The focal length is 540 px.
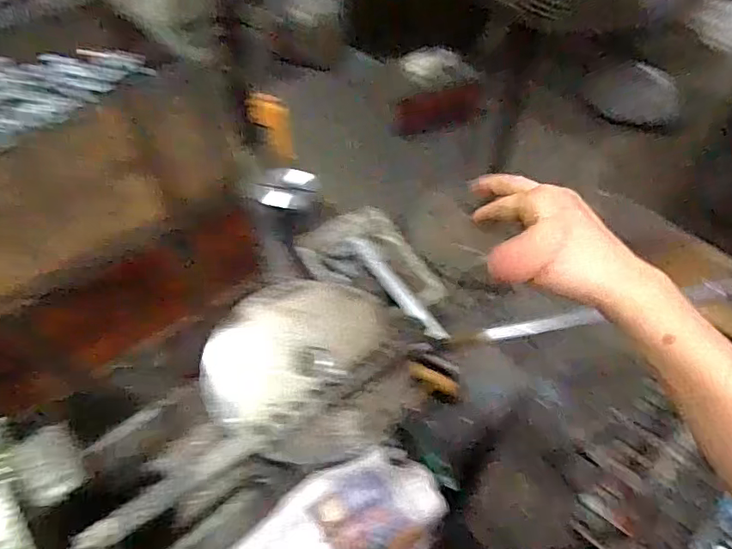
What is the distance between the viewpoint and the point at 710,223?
175.2 cm

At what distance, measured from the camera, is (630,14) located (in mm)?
1887

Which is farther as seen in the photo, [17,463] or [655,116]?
[655,116]

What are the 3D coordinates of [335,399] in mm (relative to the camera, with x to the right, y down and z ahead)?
(-28, 113, 486)

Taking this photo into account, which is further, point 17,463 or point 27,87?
point 27,87

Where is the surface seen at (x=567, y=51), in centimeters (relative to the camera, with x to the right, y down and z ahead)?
(77.4, -85.8, 203.2)

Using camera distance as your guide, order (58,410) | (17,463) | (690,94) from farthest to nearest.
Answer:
(690,94)
(58,410)
(17,463)

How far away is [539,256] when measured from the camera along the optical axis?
0.347 metres

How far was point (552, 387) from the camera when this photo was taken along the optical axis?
1.344 m

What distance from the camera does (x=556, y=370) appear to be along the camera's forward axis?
134.2cm

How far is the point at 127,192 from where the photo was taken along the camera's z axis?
54.1 cm

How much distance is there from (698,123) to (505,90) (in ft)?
2.353

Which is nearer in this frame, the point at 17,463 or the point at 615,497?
the point at 17,463

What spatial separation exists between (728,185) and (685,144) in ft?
1.110

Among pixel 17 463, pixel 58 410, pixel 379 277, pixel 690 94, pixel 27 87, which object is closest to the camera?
pixel 17 463

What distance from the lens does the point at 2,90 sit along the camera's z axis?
523 millimetres

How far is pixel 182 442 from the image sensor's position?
0.525 meters

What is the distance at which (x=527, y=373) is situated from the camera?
4.541 feet

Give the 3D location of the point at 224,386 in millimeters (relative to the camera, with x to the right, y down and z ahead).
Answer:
(-133, 105, 510)

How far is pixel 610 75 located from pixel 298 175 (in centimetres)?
173.8

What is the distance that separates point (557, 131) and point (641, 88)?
327 millimetres

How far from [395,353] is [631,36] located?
75.06 inches

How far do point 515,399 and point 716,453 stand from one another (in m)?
1.110
